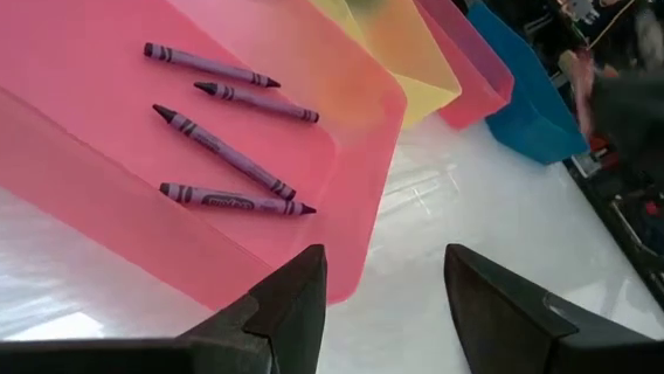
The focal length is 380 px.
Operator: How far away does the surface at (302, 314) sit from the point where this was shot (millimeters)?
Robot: 76 mm
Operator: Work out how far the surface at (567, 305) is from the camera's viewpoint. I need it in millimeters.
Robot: 66 mm
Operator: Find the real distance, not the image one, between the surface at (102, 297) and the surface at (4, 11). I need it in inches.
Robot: 6.3 in
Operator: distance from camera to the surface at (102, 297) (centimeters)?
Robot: 16.2 cm
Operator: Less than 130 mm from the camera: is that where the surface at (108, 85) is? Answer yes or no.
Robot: No
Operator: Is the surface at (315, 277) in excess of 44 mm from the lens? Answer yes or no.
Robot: Yes
